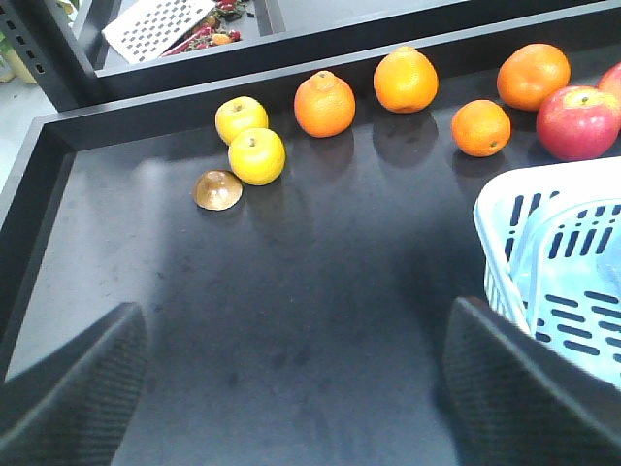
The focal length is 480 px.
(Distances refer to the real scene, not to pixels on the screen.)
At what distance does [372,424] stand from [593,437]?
1.450 ft

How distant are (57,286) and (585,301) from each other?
0.636 m

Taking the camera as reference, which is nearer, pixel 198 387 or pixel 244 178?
pixel 198 387

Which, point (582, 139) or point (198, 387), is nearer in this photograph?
point (198, 387)

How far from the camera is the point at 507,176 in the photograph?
44.0cm

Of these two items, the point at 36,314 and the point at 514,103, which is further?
the point at 514,103

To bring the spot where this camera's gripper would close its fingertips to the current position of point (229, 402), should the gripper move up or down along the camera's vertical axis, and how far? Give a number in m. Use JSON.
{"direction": "down", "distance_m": 0.167}

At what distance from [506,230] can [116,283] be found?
1.555ft

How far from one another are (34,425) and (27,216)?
718 mm

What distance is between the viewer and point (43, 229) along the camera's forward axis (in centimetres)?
71.2

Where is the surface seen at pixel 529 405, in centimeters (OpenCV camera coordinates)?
(3.9, 3.3, 8.2)

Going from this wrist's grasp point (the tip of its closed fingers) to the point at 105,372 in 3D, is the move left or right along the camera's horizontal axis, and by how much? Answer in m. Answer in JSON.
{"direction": "left", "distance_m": 0.037}

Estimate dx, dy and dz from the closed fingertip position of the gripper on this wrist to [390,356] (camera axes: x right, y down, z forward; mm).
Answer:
(95, 121, 388)

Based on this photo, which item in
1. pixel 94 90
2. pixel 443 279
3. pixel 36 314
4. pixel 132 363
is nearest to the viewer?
pixel 132 363

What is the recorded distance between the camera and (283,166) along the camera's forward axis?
717 mm

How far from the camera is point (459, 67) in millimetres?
773

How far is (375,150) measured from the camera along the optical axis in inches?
27.83

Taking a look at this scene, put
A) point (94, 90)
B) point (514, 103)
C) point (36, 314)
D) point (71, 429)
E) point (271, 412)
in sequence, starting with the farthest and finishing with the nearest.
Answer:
point (94, 90) > point (514, 103) > point (36, 314) > point (271, 412) > point (71, 429)

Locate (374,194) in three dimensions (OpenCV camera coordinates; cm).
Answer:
(10.1, -2.6, 65.4)

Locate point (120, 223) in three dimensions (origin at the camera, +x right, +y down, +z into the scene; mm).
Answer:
(-259, 15, 697)

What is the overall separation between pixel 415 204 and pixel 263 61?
0.398 metres

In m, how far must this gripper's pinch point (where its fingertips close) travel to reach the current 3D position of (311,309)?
0.445

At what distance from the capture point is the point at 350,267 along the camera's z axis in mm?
585

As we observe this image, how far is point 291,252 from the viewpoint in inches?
24.15

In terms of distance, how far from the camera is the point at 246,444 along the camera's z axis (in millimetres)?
476

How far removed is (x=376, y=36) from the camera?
83.6cm

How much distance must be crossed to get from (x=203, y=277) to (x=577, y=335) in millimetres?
424
